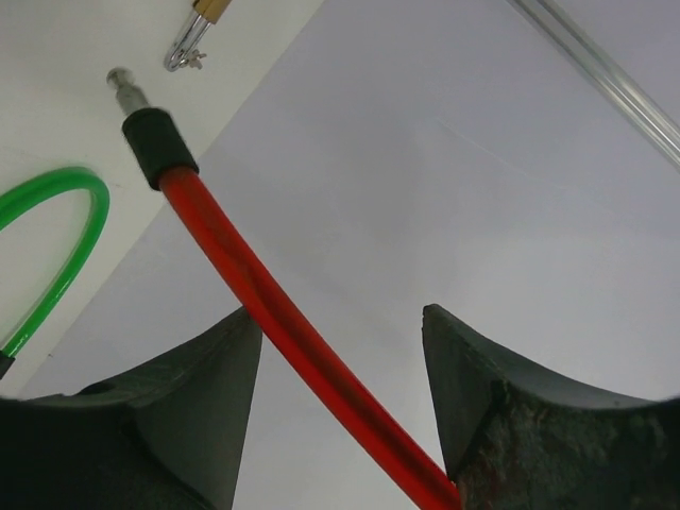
The camera is separated from the spot at pixel (x=2, y=363) by 37cm.
Relative to the camera, the spot at pixel (x=622, y=96) sits at a depth of 66cm.
Relative to the camera, the spot at pixel (x=175, y=376) sits at a depth of 8cm.
The z-distance from the camera to the spot at pixel (x=525, y=292) is 67cm.
